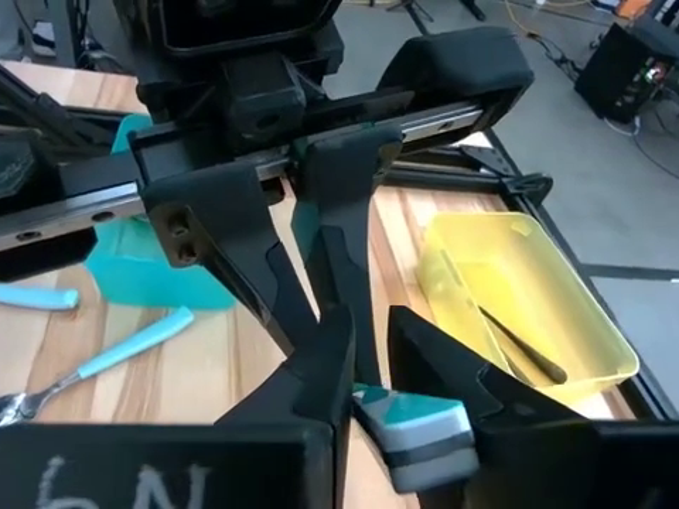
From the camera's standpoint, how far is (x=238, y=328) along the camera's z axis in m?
0.378

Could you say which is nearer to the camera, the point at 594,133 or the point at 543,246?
the point at 543,246

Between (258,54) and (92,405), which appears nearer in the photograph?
(258,54)

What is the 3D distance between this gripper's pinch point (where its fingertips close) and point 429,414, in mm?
46

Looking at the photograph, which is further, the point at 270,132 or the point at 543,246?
the point at 543,246

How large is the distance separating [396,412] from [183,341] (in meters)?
0.322

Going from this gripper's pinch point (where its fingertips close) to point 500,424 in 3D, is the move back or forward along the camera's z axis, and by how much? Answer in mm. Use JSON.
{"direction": "back", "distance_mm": 51}

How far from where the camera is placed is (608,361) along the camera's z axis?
1.290ft

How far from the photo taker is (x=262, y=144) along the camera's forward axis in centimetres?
14.1

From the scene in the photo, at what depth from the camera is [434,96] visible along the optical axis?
0.154 m

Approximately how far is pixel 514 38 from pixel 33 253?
0.564 ft

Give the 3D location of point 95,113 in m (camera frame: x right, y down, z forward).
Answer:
(-0.267, -0.154, 0.497)

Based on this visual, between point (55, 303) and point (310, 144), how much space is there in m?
0.304

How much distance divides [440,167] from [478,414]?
0.567m

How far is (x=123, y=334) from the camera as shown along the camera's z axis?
0.349 meters

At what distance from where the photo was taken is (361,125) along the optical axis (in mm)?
151

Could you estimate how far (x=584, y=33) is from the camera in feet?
14.253

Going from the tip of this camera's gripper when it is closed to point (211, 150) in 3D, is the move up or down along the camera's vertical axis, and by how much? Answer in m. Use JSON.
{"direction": "up", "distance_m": 0.048}

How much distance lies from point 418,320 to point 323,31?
3.65 inches

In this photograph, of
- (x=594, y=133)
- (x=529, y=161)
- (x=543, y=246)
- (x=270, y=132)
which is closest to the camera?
(x=270, y=132)

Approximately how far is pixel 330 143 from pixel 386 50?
317.1 cm

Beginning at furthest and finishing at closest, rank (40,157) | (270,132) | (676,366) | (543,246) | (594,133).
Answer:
(594,133), (676,366), (543,246), (270,132), (40,157)

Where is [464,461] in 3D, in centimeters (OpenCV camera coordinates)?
(1.7, 2.8, 6.2)

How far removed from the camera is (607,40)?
310.4cm

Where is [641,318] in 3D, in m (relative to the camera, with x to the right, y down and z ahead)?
(1.185, 0.252, 1.805)

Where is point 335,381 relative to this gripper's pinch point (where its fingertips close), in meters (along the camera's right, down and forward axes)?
(-0.010, 0.001, -0.040)

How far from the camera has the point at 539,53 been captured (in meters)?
3.748
